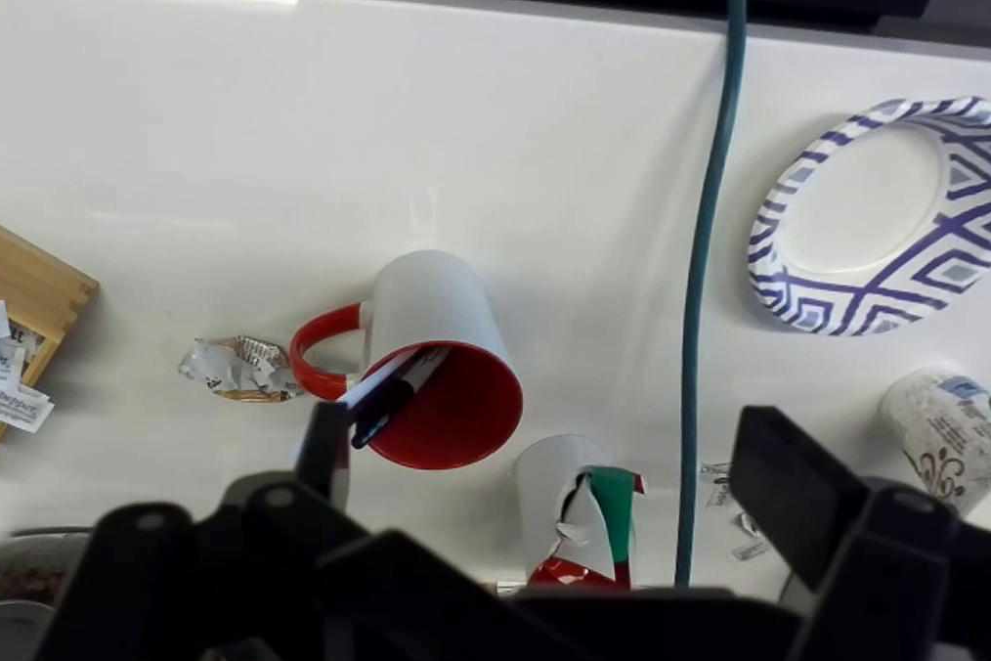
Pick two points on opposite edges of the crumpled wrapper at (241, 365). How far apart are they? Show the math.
Actual size ≈ 4.4 cm
Endpoints: (241, 335), (241, 401)
Size in pixels = 401 − 335 = 66 px
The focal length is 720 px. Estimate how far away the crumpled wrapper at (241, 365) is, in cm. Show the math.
Depth = focal length × actual size / size in pixels = 720 × 4.4 / 66 = 48.0 cm
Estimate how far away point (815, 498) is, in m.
0.128
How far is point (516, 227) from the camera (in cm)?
43.7
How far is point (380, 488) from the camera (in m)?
0.566
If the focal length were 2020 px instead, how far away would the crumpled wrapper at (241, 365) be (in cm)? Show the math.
Depth = focal length × actual size / size in pixels = 2020 × 4.4 / 66 = 134.7 cm
